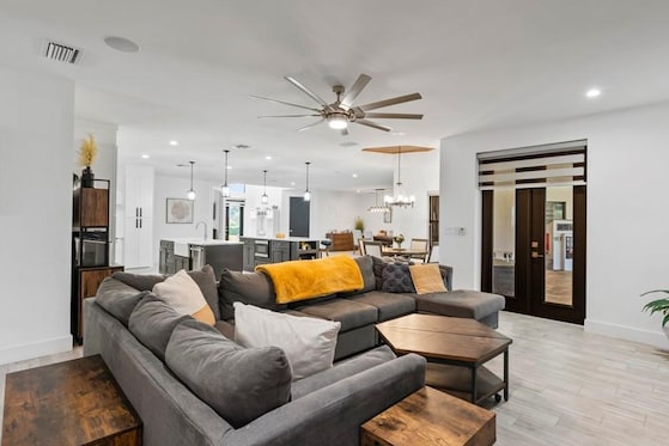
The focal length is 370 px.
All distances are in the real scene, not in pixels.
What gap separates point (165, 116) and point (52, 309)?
2583 millimetres

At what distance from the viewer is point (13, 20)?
2.57m

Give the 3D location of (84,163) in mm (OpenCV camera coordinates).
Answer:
(-2745, -665, 4191)

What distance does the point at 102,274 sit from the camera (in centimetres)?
404

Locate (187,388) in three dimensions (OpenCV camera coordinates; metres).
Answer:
(-0.54, 0.61, 1.41)

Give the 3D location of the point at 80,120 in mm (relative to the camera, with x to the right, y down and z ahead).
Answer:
(-3433, -1405, 5154)

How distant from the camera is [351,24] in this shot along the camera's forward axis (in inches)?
96.0

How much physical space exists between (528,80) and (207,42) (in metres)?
2.82

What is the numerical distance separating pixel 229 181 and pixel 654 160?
1063 cm

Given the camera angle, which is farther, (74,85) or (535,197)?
(535,197)

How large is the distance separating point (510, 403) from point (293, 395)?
6.60ft

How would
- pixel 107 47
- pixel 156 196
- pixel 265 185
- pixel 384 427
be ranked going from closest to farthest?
pixel 384 427 → pixel 107 47 → pixel 156 196 → pixel 265 185

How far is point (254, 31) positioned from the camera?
2.58 m

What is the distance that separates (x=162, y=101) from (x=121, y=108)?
29.1 inches

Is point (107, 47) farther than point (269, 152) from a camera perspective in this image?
No

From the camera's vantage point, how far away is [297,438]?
1.20 meters

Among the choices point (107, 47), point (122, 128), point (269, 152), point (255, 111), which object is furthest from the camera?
point (269, 152)

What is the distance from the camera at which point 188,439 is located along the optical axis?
1204 millimetres

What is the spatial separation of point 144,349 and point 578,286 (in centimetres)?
492

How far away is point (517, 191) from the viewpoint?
517 cm

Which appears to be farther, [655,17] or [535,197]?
[535,197]

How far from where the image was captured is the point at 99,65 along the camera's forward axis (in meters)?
3.26

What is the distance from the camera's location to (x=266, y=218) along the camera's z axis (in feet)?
49.1
